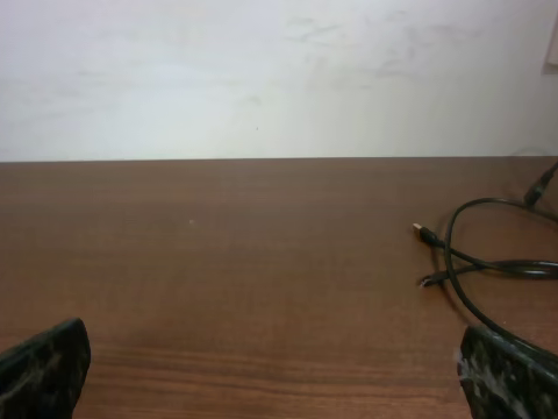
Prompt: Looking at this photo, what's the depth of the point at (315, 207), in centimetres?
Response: Around 49 cm.

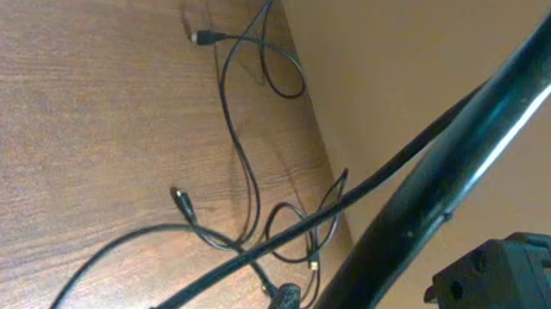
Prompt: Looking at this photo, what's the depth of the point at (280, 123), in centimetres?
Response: Around 81 cm.

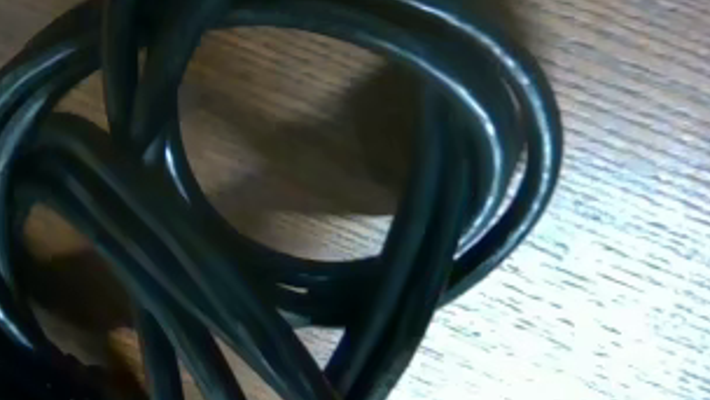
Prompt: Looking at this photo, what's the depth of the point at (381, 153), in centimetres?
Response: Around 15 cm.

